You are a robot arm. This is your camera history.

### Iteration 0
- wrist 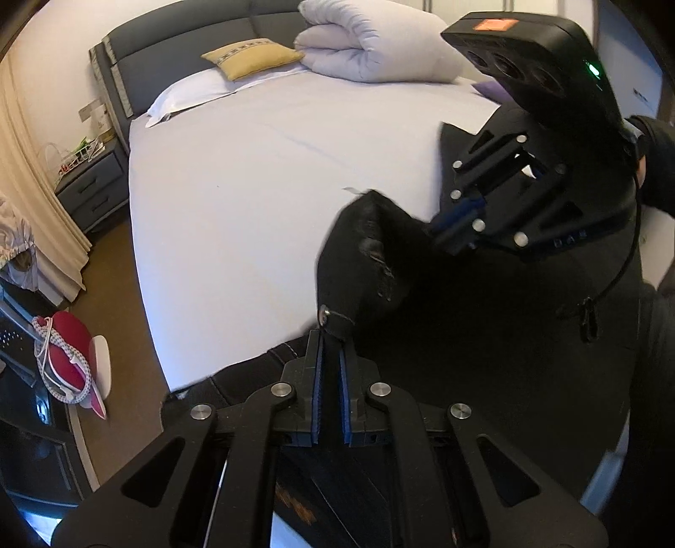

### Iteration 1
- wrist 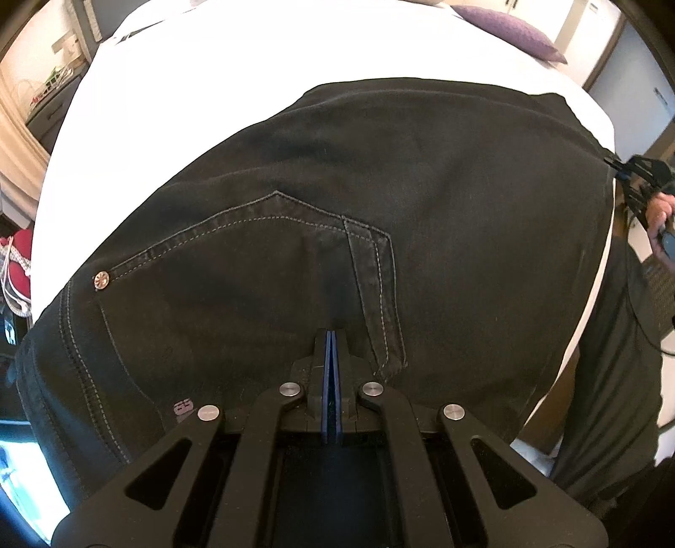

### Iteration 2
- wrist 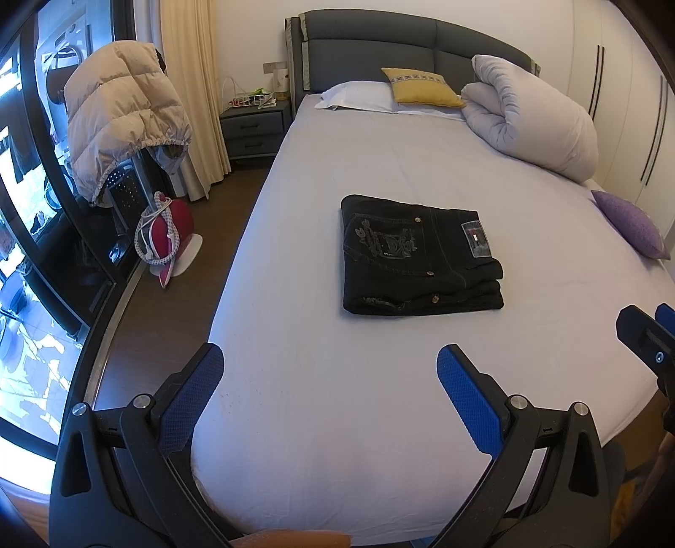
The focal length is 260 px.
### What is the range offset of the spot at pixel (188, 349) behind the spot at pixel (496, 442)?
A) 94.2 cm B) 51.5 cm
A)

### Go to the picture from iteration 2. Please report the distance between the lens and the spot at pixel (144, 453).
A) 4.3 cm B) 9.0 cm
A)

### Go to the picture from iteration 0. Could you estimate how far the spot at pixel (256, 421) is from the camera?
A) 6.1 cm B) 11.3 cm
A)

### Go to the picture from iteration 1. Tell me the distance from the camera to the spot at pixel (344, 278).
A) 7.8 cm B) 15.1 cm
B)

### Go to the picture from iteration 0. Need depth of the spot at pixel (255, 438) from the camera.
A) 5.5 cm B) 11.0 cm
A)

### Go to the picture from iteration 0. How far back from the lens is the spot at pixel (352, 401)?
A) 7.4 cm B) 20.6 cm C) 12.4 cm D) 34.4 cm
A)

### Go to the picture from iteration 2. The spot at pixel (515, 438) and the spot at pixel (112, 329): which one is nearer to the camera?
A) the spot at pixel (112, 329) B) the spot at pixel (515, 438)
B)

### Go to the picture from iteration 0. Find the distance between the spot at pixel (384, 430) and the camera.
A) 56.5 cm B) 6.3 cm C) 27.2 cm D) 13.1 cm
B)

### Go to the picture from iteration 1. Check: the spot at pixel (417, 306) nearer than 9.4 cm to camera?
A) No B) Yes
A)

